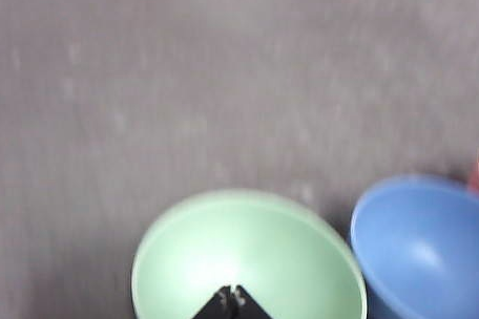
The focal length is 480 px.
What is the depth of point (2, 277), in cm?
36.3
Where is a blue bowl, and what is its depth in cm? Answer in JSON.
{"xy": [462, 283], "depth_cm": 39.6}
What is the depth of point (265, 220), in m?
0.359
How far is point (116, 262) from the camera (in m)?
0.385
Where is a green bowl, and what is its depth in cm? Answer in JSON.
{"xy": [255, 240], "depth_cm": 37.0}
